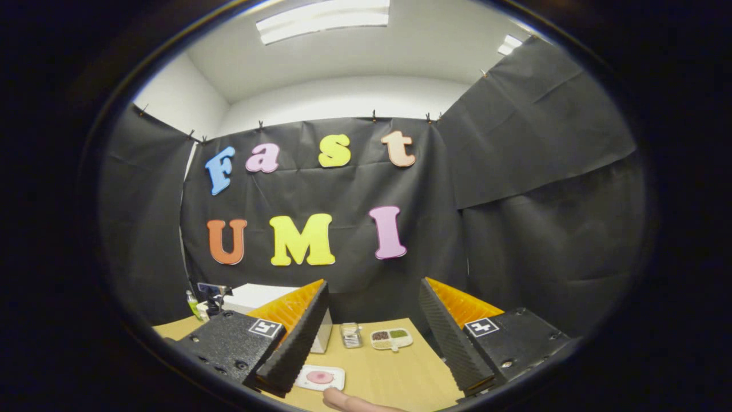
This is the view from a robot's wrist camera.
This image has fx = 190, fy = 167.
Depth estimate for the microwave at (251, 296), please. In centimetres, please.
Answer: 56.8cm
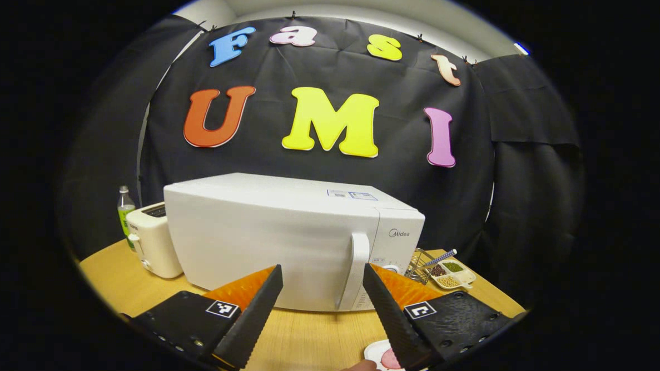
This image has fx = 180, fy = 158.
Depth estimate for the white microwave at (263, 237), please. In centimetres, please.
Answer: 20.6cm
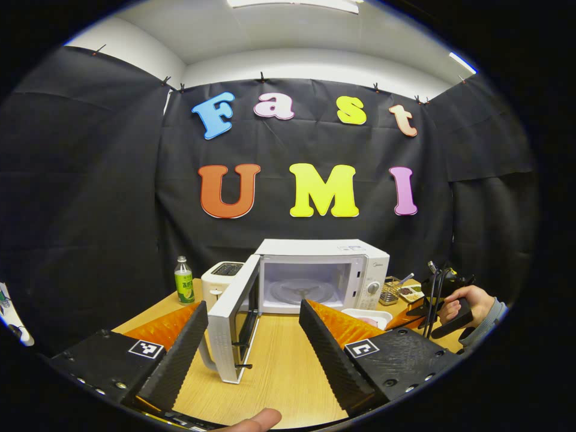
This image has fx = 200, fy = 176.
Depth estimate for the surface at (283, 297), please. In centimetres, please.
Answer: 60.1cm
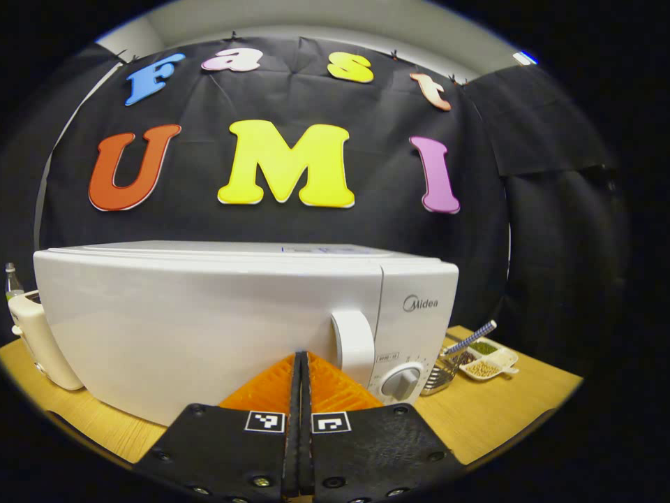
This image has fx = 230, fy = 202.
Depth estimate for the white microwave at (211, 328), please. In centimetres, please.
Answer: 11.8cm
